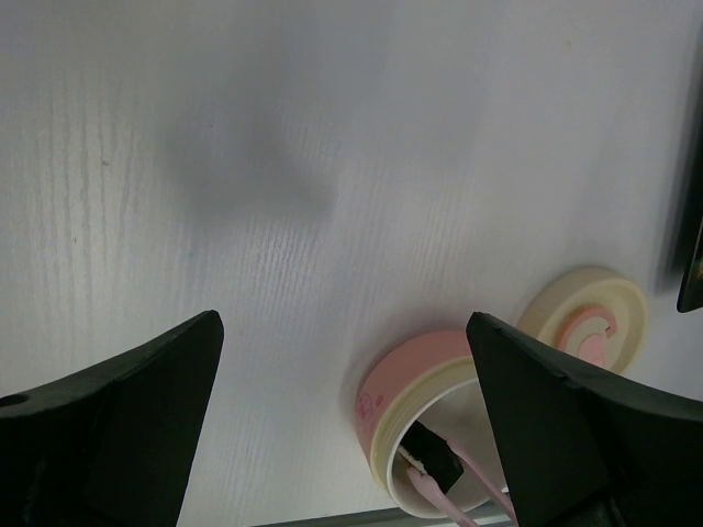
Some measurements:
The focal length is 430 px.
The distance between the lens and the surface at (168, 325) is 22.7 centimetres.
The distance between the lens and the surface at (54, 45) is 17.1 centimetres.
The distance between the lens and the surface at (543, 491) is 9.4 centimetres.
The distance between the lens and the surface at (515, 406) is 10.9 centimetres.
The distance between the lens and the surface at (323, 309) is 25.4 centimetres.
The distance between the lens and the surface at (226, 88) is 19.6 centimetres.
